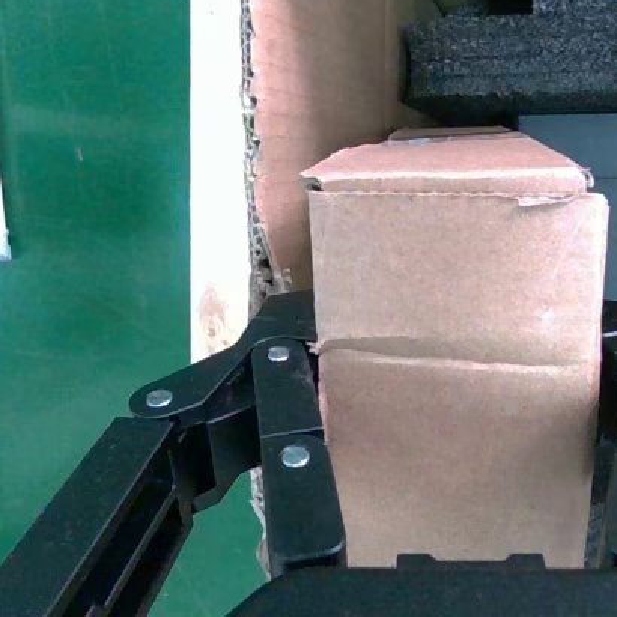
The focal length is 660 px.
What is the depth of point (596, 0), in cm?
30.5
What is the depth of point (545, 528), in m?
0.136
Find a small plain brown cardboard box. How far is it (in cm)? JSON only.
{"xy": [456, 221], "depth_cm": 12.5}
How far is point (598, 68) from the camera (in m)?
0.309
